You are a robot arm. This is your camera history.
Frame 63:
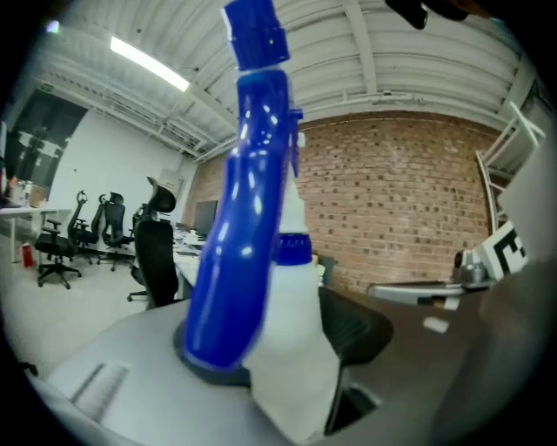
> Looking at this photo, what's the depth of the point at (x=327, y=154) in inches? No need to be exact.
43
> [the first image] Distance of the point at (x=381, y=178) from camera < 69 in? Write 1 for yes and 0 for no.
1
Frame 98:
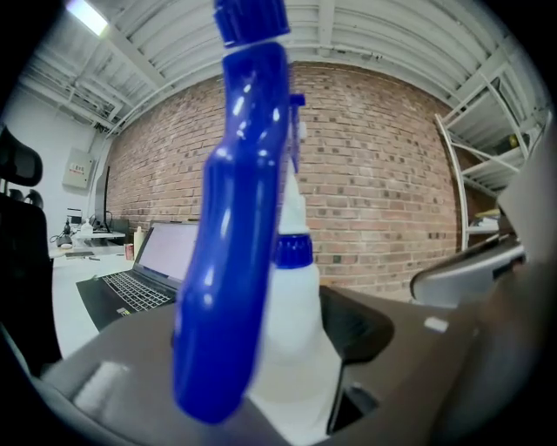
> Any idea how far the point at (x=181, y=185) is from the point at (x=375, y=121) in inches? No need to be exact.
52
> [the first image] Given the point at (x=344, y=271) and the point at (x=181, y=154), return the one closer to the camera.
point at (x=344, y=271)
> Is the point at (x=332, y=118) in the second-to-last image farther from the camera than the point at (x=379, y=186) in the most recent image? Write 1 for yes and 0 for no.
1
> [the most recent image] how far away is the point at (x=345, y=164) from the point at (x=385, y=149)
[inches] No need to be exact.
12
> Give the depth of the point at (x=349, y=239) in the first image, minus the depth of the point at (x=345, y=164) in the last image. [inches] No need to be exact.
11
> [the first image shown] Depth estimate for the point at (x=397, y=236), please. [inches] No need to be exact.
29
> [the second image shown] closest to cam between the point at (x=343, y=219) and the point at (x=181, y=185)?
point at (x=343, y=219)
